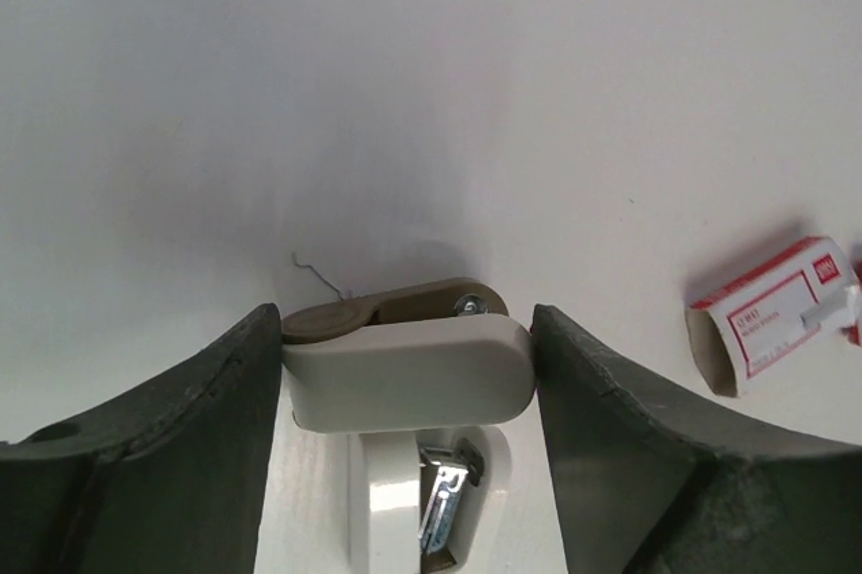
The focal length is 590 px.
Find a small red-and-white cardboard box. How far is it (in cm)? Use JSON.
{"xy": [782, 306], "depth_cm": 22.0}
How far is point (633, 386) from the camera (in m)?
0.092
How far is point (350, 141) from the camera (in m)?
0.166
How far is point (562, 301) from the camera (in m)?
0.202
